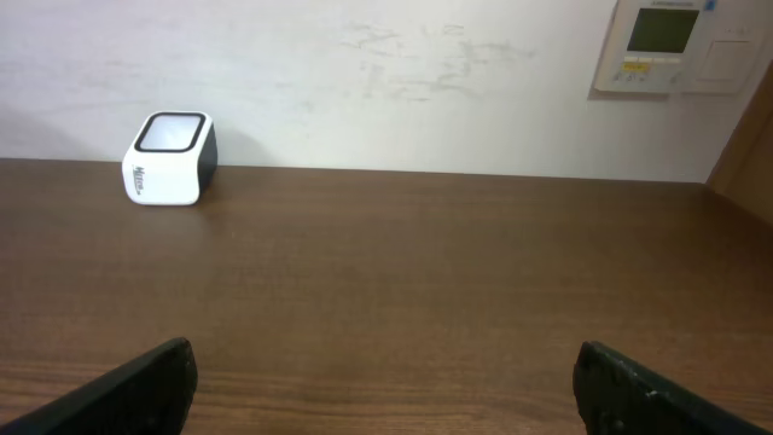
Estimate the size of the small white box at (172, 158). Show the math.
Actual size ≈ 11.2 cm
Edges: (125, 158), (216, 158)
Size in pixels = 216 − 125 = 91 px
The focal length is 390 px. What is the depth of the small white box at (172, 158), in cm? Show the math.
Depth = focal length × actual size ÷ size in pixels = 390 × 11.2 ÷ 91 = 48.0 cm
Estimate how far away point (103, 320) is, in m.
0.325
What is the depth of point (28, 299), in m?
0.343
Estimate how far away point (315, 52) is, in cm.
54.0
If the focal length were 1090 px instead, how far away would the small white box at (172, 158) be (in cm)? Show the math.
Depth = focal length × actual size ÷ size in pixels = 1090 × 11.2 ÷ 91 = 134.2 cm
